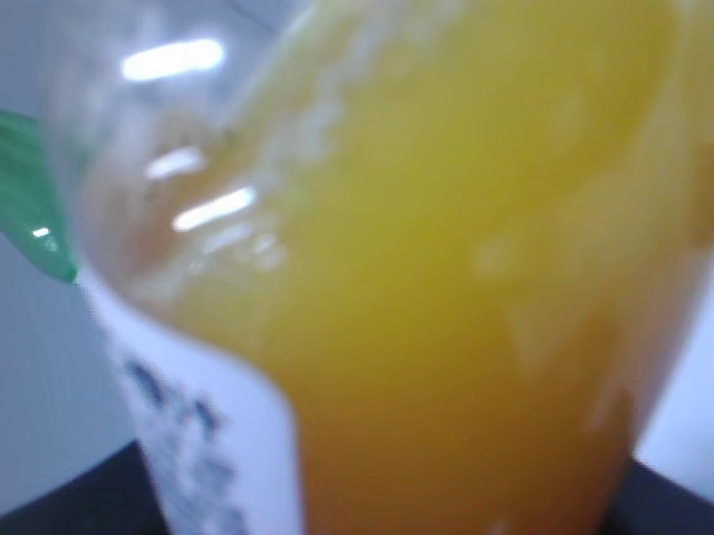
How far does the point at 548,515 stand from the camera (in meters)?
0.080

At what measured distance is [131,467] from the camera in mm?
76

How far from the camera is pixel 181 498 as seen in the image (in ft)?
0.242

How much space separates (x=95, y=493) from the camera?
6.9 cm

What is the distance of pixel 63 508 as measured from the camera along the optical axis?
6.5 cm

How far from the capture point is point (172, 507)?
0.070m
